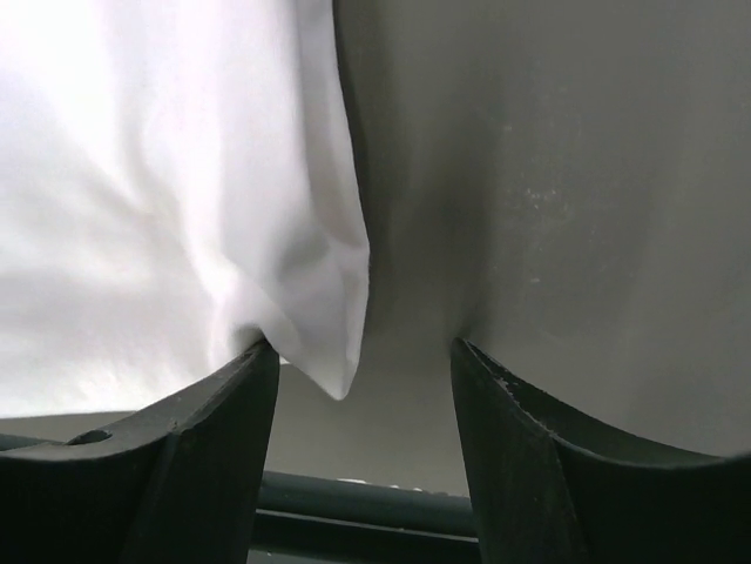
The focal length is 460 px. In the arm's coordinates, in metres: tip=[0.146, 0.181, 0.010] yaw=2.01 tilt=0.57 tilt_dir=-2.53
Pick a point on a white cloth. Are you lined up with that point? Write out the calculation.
White cloth: at (181, 216)
Going straight down, the gripper lands at: (363, 348)
Gap right in the picture ~ -0.054 m
Gap up in the picture ~ 0.042 m
Picture right, in the arm's axes = (cos(yaw), sin(yaw)) = (cos(2.01), sin(2.01)) = (-0.425, 0.905)
Picture up, in the arm's axes = (-sin(yaw), cos(yaw)) = (-0.905, -0.425)
Move = gap right * picture right + gap up * picture up = -0.054 * (-0.425, 0.905) + 0.042 * (-0.905, -0.425) = (-0.015, -0.067) m
New position = tip + move = (0.146, 0.181) + (-0.015, -0.067) = (0.131, 0.114) m
Distance to move = sqrt((-0.015)**2 + (-0.067)**2) = 0.069 m
Lined up (within 0.02 m)? 0.069 >= 0.02, so no
